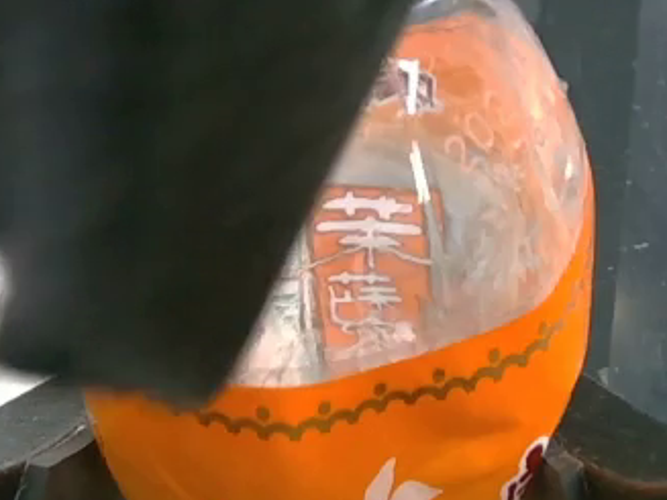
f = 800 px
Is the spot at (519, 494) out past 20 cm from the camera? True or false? false
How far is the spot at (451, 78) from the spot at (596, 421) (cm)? 3.9 cm
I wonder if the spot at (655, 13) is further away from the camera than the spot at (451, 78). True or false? true
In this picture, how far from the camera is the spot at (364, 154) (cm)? 7.0 cm
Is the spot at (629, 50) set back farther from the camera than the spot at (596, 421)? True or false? true
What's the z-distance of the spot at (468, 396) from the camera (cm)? 6.7 cm
